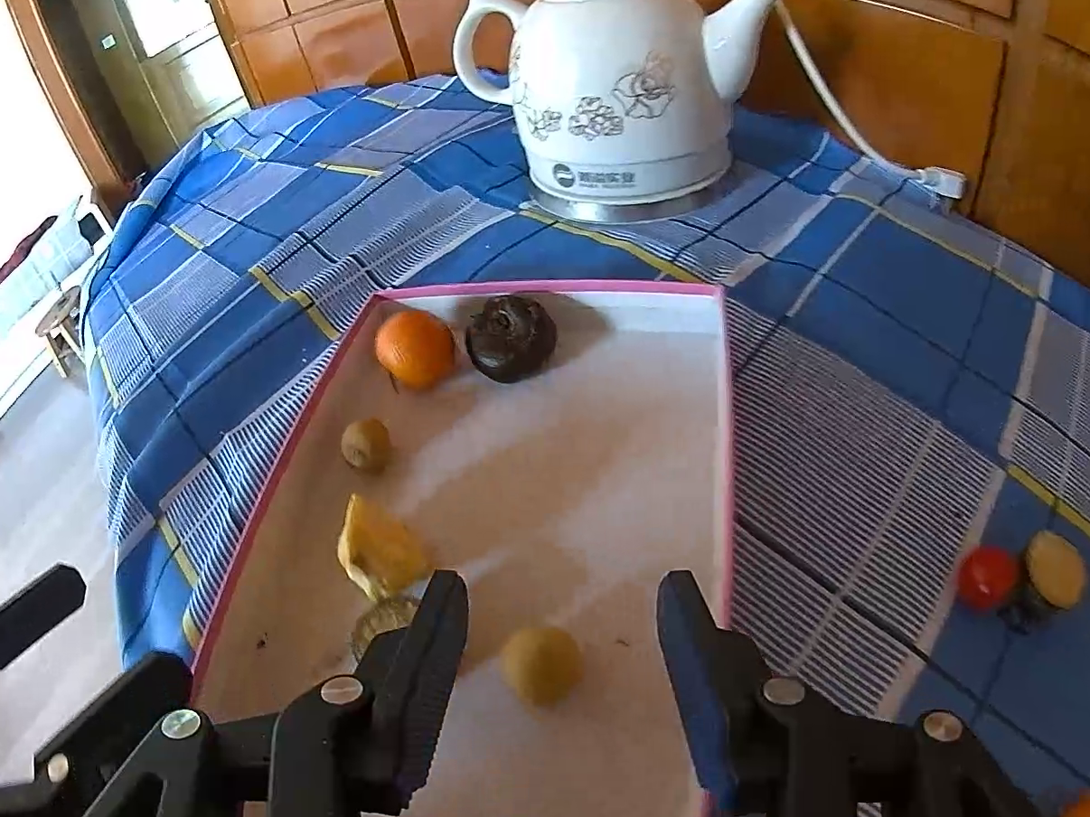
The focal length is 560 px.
**Question:** Sweeping across the image from its right edge, which of the small red tomato seen at (987, 577) or the orange seen at (415, 341) would the gripper draw level with first?
[A] the orange [B] the small red tomato
**Answer:** B

**Question:** Which direction, left or right, must x grow across the image so that the small red tomato seen at (987, 577) gets a larger x than the orange seen at (415, 341)?
[A] left [B] right
**Answer:** B

**Question:** Using screen coordinates where y increases downward, is the dy needed to move a cursor from the orange seen at (415, 341) to the small red tomato seen at (987, 577) negative or positive?
[A] negative [B] positive
**Answer:** B

